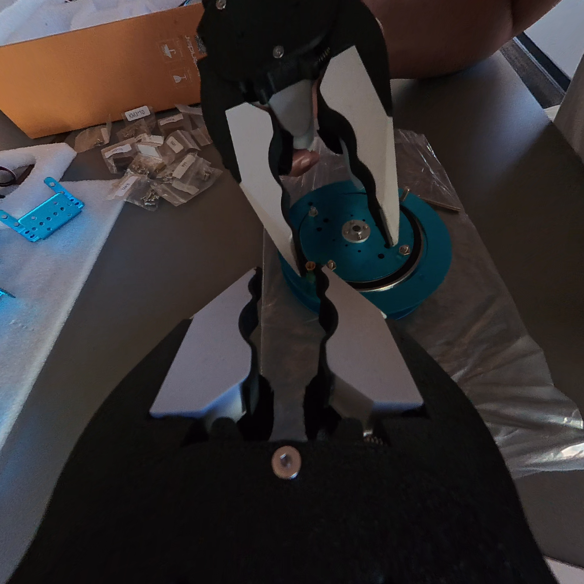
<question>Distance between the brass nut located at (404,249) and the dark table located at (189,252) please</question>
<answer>About 17.3 centimetres, straight-line.</answer>
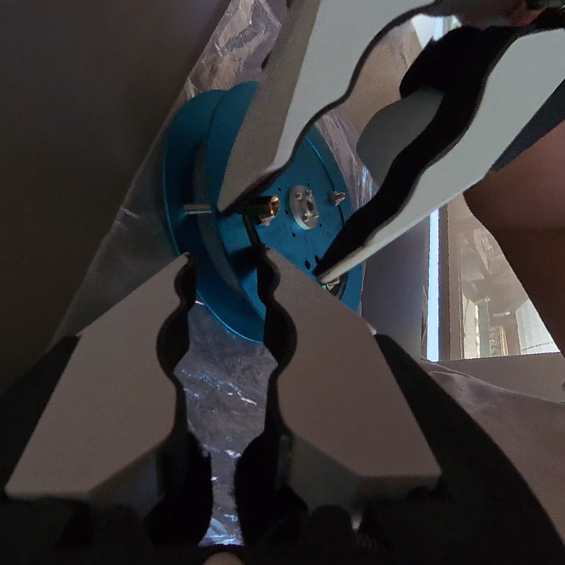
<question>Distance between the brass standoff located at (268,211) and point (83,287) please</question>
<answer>About 6.9 centimetres, straight-line.</answer>
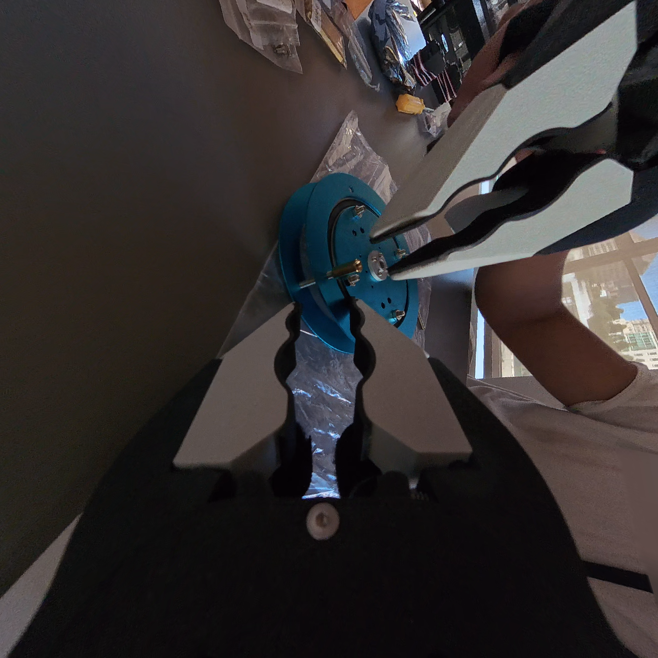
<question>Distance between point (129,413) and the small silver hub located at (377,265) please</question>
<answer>About 14.7 centimetres, straight-line.</answer>
